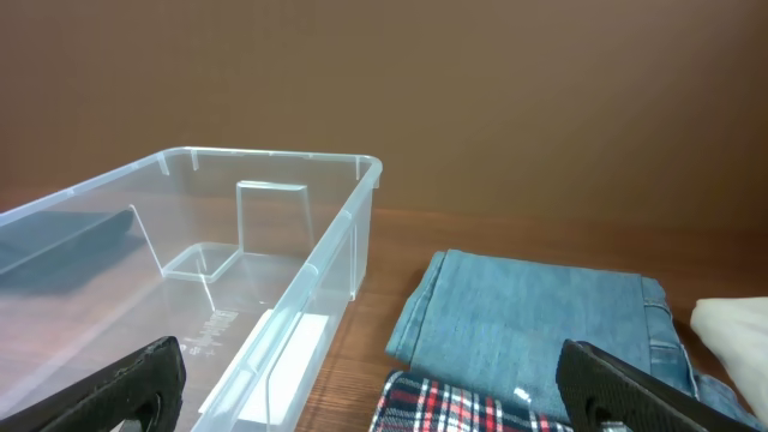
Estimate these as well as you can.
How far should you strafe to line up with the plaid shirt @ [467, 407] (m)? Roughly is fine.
Roughly 0.05 m right.
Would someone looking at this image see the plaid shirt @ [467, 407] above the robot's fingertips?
No.
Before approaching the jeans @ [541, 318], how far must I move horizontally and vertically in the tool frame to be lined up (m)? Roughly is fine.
It's 0.14 m right and 0.15 m down.
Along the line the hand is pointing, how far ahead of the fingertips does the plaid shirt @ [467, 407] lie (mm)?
Approximately 100 mm.
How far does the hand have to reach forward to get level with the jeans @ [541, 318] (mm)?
194 mm in the pointing direction.
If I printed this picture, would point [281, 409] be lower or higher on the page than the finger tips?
Point [281, 409] is lower in the picture.
